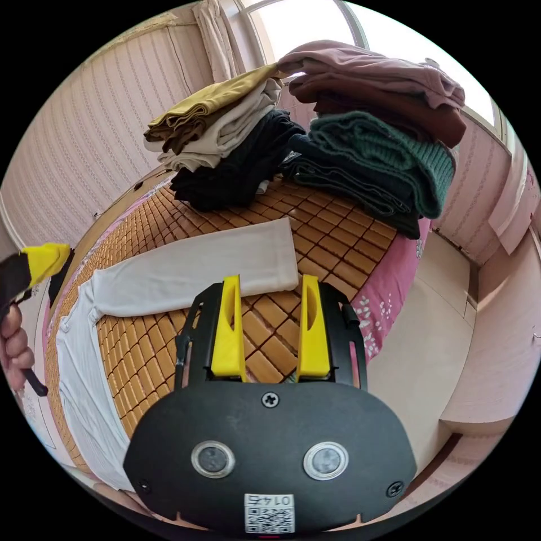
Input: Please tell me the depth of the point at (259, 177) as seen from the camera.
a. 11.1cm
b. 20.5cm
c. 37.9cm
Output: c
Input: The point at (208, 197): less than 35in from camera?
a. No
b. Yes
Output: b
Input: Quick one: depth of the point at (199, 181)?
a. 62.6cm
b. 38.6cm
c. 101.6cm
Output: b
